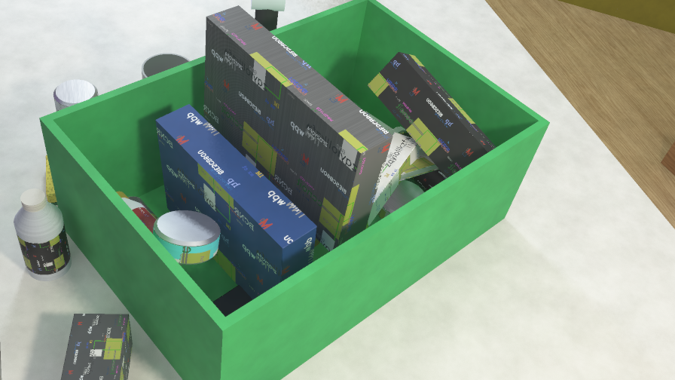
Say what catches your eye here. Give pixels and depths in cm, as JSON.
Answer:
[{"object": "bottle", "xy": [42, 237], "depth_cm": 94.1}, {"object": "can", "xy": [187, 236], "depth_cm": 89.4}, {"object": "box", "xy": [293, 125], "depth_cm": 89.4}]

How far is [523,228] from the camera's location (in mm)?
1213

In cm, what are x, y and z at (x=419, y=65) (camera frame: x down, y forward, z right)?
(-19.8, 112.4, 13.1)

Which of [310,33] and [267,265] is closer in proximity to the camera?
[267,265]

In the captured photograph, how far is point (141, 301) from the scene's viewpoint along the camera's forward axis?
0.924 m

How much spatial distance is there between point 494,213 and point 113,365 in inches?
25.02

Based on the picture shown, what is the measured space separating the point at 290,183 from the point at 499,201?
1.213 ft

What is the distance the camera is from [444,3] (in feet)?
5.529

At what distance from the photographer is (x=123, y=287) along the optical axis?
3.158ft

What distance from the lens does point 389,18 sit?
1209 millimetres

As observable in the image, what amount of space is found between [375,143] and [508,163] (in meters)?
0.307

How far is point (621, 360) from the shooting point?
105.5 cm

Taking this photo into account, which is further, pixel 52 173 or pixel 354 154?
pixel 52 173

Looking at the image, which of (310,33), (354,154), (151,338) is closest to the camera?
(354,154)

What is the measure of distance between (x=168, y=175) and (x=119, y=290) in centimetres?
18.1

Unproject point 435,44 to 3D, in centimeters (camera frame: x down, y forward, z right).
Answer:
(-24.0, 116.6, 16.0)

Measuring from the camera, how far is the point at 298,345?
922mm

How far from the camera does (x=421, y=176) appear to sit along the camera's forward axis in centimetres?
120.4
